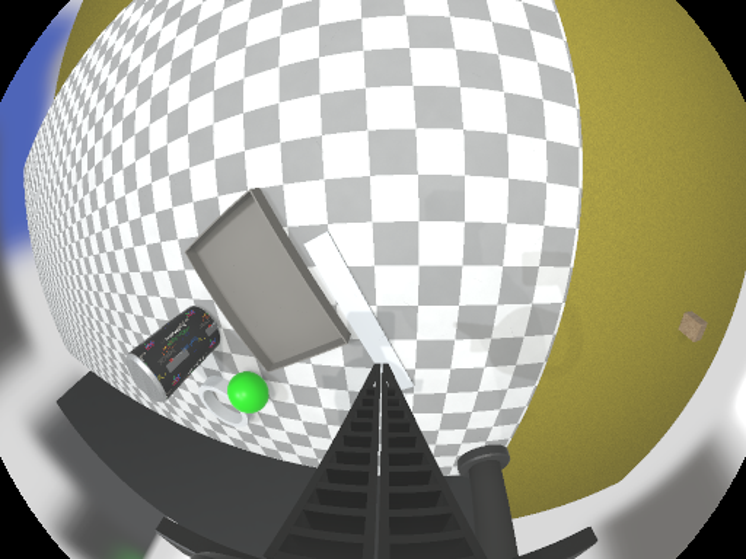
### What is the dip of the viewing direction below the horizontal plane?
68 deg

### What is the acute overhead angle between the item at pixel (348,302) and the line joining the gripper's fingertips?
63 deg

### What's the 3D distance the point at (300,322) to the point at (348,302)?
6.2 cm

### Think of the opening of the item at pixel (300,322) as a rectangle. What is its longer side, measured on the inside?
17.0 cm

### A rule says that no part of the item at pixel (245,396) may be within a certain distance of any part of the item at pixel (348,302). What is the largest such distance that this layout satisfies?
14.5 cm

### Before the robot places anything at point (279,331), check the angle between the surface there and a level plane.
0 deg

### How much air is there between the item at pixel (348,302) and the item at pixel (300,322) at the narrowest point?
0.7 cm

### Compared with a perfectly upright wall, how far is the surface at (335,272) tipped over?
90 deg

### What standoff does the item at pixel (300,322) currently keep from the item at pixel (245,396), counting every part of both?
2.1 cm

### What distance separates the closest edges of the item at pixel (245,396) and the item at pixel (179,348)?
4.2 cm

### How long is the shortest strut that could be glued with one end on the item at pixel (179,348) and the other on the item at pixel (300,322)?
3.8 cm

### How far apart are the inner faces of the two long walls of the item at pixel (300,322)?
11.5 cm

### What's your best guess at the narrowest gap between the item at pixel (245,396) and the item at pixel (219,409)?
2.4 cm

